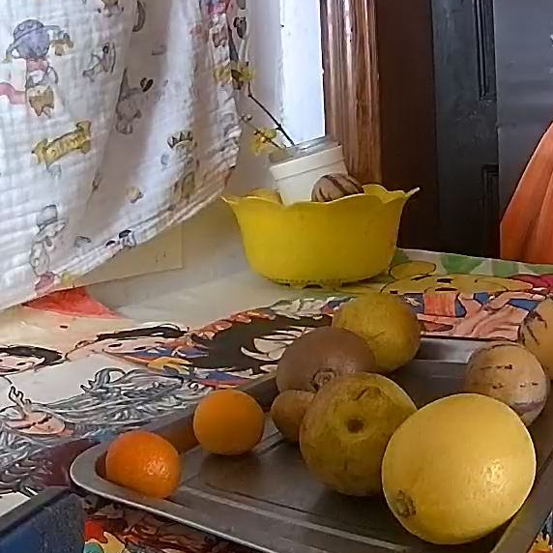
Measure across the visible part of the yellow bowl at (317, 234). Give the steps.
Physical size ≈ 16.8 cm
Edge pixels: (242, 241), (397, 233)
Size in pixels = sqrt((397 - 242)^2 + (241 - 233)^2) = 155 px
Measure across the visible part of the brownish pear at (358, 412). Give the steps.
Physical size ≈ 4.9 cm
Edge pixels: (327, 485), (376, 373)
Size in pixels = sqrt((376 - 327)^2 + (485 - 373)^2) = 122 px
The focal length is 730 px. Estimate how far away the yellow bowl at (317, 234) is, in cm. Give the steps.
Distance = focal length * physical size / size in pixels = 730 * 16.8 / 155 = 79.1 cm
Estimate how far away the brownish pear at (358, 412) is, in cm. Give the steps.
Distance = focal length * physical size / size in pixels = 730 * 4.9 / 122 = 29.3 cm
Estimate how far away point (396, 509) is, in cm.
24.3
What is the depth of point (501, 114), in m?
1.03
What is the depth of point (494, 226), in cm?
107.9
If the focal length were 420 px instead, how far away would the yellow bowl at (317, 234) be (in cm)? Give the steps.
Distance = focal length * physical size / size in pixels = 420 * 16.8 / 155 = 45.5 cm
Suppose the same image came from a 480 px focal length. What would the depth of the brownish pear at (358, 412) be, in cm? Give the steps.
Distance = focal length * physical size / size in pixels = 480 * 4.9 / 122 = 19.3 cm
